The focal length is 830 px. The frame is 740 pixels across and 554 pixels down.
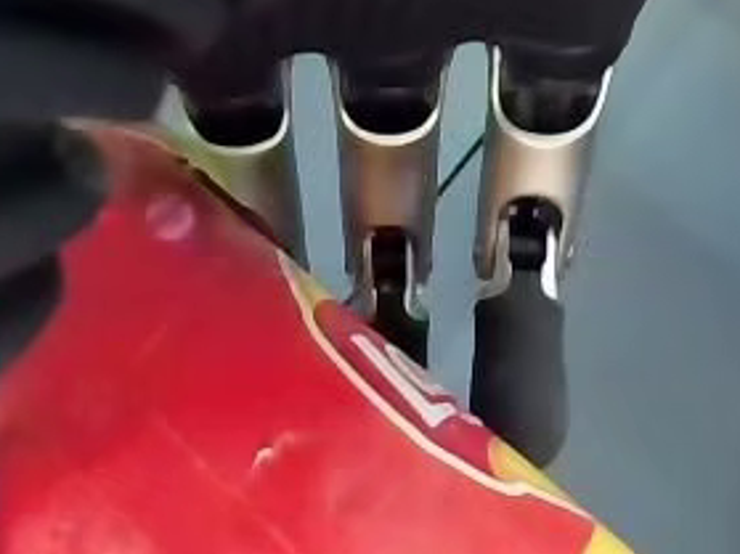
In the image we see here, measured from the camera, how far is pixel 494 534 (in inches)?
2.97

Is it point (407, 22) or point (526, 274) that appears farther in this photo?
point (526, 274)

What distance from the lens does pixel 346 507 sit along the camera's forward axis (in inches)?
2.96

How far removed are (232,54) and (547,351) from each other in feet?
0.198

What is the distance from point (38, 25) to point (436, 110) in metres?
0.074

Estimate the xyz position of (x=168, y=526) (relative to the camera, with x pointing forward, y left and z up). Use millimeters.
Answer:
(75, 19, -23)

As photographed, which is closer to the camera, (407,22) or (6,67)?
(6,67)

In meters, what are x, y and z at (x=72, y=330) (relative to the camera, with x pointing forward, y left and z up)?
(0.082, 0.029, -0.005)

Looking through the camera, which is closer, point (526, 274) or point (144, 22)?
point (144, 22)

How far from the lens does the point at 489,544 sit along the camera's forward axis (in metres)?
0.074

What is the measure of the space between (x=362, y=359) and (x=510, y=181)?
0.048 metres

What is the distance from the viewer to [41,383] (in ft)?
0.258

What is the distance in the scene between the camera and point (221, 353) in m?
0.082

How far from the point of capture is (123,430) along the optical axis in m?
0.078

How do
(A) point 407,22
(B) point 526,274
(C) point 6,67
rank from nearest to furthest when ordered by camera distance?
(C) point 6,67
(A) point 407,22
(B) point 526,274

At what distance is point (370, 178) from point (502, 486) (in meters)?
0.061

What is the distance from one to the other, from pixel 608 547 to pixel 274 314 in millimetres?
41

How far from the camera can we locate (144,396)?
0.079 m

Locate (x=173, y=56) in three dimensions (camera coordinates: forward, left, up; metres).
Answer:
(0.066, 0.015, 0.016)

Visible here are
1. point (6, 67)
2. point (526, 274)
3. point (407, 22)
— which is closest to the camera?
point (6, 67)

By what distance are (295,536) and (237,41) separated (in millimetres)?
51

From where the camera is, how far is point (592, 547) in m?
0.078

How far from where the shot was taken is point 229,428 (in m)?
0.078
